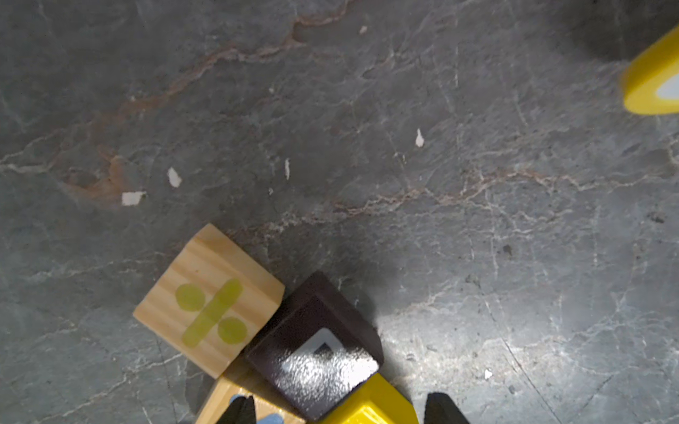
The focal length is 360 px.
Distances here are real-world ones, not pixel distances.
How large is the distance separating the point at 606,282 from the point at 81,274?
167mm

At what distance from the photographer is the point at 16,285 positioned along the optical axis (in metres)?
0.112

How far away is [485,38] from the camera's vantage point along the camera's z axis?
9.8 centimetres

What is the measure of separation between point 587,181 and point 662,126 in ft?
0.081

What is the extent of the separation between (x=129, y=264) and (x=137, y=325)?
0.020m

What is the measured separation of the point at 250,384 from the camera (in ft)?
0.352

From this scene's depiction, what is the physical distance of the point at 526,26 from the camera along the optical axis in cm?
9.7

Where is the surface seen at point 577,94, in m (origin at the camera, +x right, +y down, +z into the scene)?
(0.067, -0.031, 0.102)

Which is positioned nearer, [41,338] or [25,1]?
[25,1]

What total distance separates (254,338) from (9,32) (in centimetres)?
10.2

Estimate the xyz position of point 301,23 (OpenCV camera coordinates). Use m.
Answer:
(-0.010, -0.047, 0.097)

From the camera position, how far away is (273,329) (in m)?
0.101

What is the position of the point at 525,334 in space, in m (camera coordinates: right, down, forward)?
(0.062, 0.038, 0.119)

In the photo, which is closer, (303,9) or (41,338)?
(303,9)

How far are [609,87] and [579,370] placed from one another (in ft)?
0.285

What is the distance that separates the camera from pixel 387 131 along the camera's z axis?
0.103m

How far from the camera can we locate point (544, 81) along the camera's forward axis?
0.330 feet

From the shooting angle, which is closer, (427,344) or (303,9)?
(303,9)

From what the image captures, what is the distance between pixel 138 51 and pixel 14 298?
0.273 feet

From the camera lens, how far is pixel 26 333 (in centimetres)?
11.6

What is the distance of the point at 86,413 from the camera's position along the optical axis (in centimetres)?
12.3
